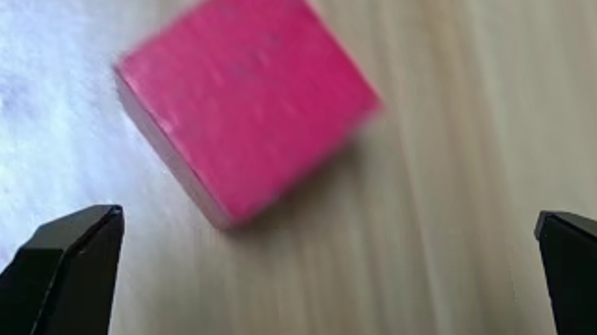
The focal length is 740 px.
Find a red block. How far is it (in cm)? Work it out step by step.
Location: (244, 92)
Endpoints: (184, 14), (306, 173)
Size in pixels = sqrt((306 - 184)^2 + (173 - 14)^2) = 200 px
Actual size: about 4.0 cm
Depth = focal length * actual size / size in pixels = 740 * 4.0 / 200 = 14.8 cm
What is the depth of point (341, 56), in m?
0.15
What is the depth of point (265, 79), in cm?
14.7
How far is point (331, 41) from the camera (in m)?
0.15
